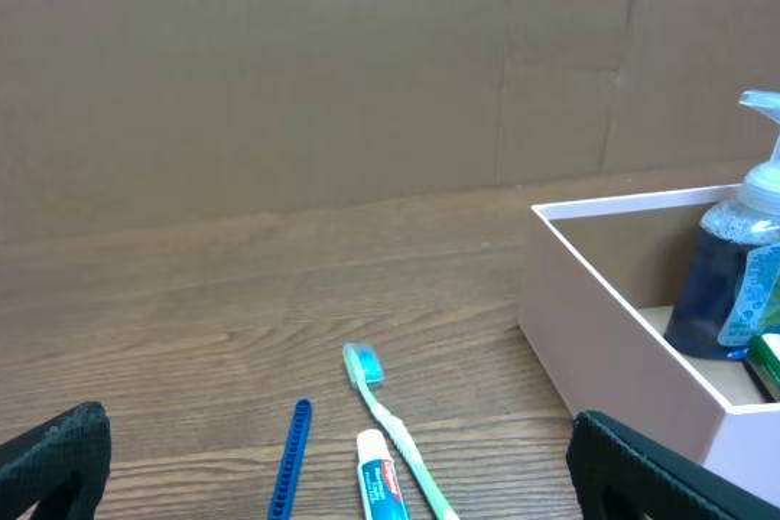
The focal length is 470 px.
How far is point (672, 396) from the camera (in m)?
0.194
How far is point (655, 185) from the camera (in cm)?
57.4
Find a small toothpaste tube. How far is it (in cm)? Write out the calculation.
Location: (382, 497)
Edge pixels: (360, 482), (394, 472)
Size in the image = sqrt((394 - 360)^2 + (482 - 472)^2) = 35 px
True size ≈ 1.9 cm
Depth = focal length * true size / size in the image = 470 * 1.9 / 35 = 25.5 cm
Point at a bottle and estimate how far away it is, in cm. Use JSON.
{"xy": [741, 298], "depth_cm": 29.1}
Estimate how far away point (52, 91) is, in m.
0.516
